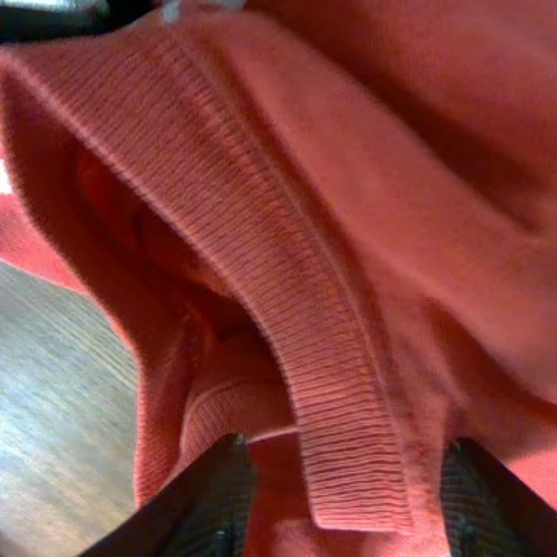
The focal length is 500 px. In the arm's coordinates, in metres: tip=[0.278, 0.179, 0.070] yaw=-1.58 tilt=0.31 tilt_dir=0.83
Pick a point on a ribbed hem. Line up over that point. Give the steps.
Ribbed hem: at (124, 85)
Going straight down, the gripper lands at: (345, 459)
Offset right in the picture: about -0.033 m
Offset up in the picture: about 0.067 m
Picture right, in the arm's axes = (cos(yaw), sin(yaw)) = (cos(-1.58), sin(-1.58)) = (-0.009, -1.000)
Picture up, in the arm's axes = (-sin(yaw), cos(yaw)) = (1.000, -0.009)
Move = offset right * picture right + offset up * picture up = -0.033 * (-0.009, -1.000) + 0.067 * (1.000, -0.009) = (0.067, 0.032) m
Target = tip + move = (0.278, 0.179) + (0.067, 0.032) = (0.345, 0.211) m
Length of the move = sqrt(0.067^2 + 0.032^2) = 0.074 m
Lined up before the move (within 0.02 m)? 0.074 >= 0.02, so no
